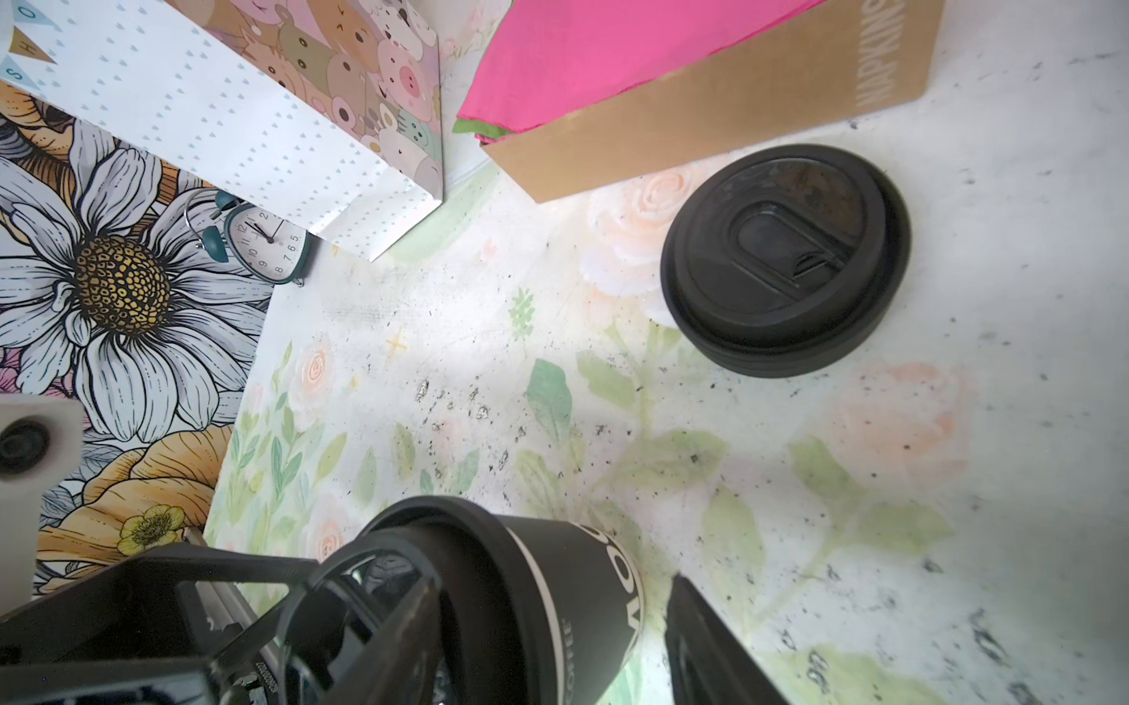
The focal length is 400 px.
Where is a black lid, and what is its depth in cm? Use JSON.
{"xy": [785, 251], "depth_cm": 15.2}
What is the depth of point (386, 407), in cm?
33.5
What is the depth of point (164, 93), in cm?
23.8
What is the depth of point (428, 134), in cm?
34.9
